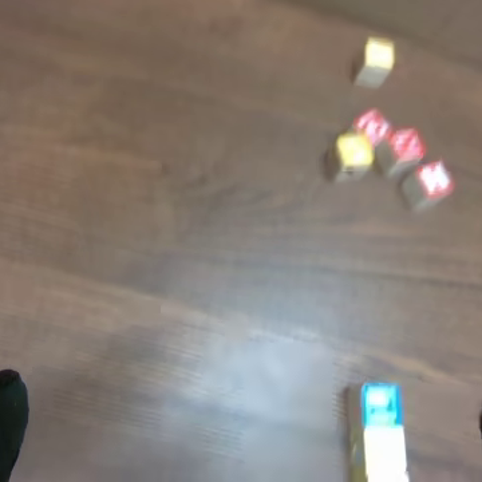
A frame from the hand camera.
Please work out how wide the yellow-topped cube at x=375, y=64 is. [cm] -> 3.4
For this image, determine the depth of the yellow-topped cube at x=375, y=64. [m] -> 0.444
